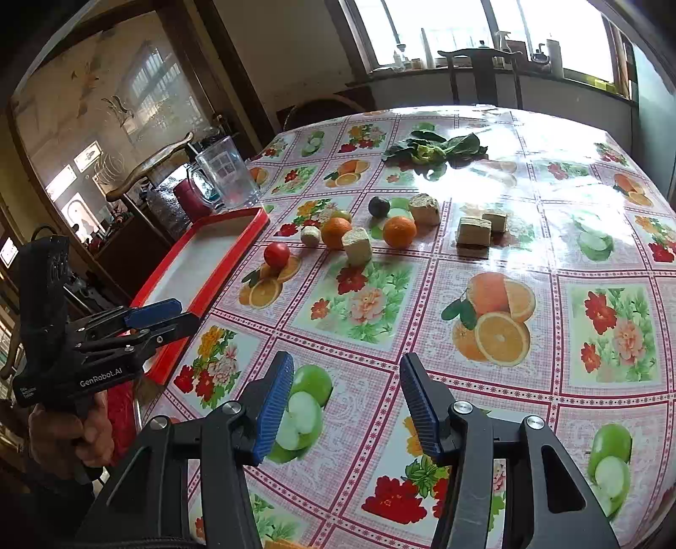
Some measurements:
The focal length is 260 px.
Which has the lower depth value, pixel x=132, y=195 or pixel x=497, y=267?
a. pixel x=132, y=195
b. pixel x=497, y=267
b
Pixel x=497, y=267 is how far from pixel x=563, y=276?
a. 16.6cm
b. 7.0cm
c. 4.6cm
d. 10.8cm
b
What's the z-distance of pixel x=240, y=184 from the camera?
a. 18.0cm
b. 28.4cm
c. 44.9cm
c
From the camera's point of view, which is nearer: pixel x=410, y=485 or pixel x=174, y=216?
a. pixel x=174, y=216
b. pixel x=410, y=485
b
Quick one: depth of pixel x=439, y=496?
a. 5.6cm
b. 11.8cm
b
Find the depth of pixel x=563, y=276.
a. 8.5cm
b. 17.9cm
b
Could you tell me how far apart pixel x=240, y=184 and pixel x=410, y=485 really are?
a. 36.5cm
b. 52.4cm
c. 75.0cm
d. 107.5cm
b
